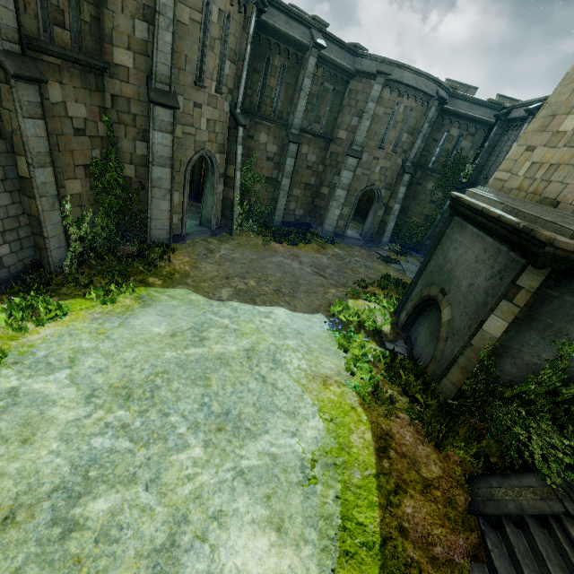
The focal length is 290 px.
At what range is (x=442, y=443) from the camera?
20.6ft

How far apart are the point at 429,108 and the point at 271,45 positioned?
1031 cm

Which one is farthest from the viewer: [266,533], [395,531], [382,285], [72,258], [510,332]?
[382,285]

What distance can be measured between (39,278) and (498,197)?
13.1 m

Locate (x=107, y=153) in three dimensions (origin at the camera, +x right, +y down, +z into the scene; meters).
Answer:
(-6.41, -4.75, 10.23)

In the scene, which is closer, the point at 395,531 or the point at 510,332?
the point at 395,531

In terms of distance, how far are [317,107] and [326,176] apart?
4062 millimetres

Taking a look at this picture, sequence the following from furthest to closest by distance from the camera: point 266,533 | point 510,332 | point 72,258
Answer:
point 72,258
point 510,332
point 266,533

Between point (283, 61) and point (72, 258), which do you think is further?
point (283, 61)

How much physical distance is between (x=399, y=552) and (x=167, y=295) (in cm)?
844

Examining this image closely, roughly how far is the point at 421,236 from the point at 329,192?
26.5ft

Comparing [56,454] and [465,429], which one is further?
[465,429]

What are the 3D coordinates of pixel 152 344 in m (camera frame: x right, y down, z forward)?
(-3.30, 1.43, 7.07)

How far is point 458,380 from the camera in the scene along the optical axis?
23.5 feet

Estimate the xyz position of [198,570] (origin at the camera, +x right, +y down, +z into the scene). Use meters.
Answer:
(-1.18, 3.80, 3.84)

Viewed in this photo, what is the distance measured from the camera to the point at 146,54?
955 cm

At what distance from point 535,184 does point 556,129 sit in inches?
57.5

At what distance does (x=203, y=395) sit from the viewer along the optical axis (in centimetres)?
605

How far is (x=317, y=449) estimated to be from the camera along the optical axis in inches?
224

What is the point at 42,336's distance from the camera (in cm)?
659

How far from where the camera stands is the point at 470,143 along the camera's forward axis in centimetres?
1936

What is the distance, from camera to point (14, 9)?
20.7ft

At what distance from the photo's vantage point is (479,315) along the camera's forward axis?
22.4 feet
